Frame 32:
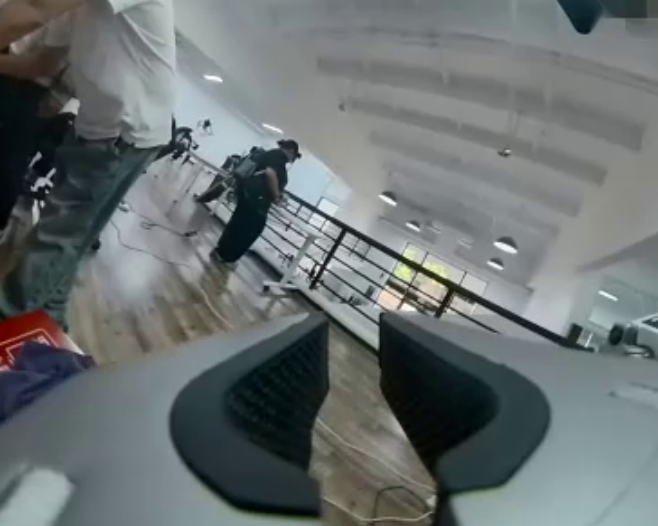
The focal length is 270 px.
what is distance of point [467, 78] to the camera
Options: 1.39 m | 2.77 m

2.77 m

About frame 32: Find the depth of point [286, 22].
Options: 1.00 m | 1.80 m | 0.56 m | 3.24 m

3.24 m

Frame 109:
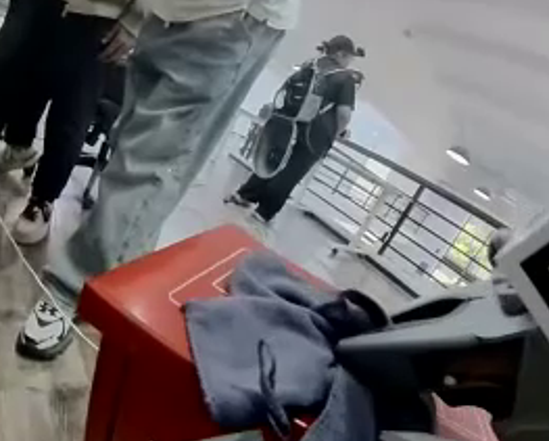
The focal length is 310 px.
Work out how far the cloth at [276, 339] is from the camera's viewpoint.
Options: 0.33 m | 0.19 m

0.19 m

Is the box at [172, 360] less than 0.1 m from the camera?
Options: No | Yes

No

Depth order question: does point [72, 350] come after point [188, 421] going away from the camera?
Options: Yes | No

Yes

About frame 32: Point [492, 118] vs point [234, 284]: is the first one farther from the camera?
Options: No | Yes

Yes

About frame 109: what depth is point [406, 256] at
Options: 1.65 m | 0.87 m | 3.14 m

3.14 m

